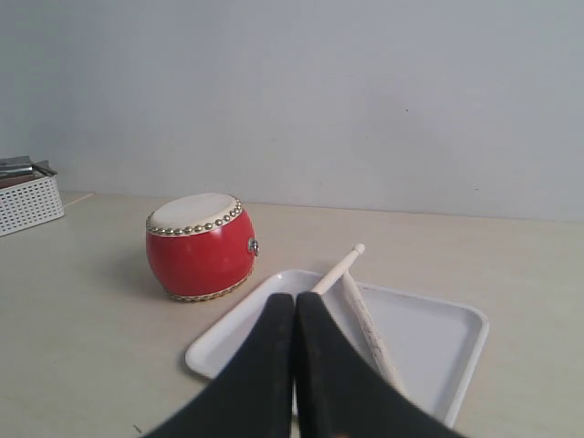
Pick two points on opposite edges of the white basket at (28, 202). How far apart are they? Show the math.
Real size: about 8.7 cm
Edge pixels: (21, 183), (33, 225)
Apparent size = sqrt((33 - 21)^2 + (225 - 183)^2) = 44 px
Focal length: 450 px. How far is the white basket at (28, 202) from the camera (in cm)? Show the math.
Distance = focal length * real size / apparent size = 450 * 8.7 / 44 = 89.0 cm
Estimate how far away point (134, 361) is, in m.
0.474
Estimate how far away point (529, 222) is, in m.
0.625
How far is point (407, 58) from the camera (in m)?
0.603
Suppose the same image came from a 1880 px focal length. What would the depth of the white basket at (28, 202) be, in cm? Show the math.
Distance = focal length * real size / apparent size = 1880 * 8.7 / 44 = 371.7 cm
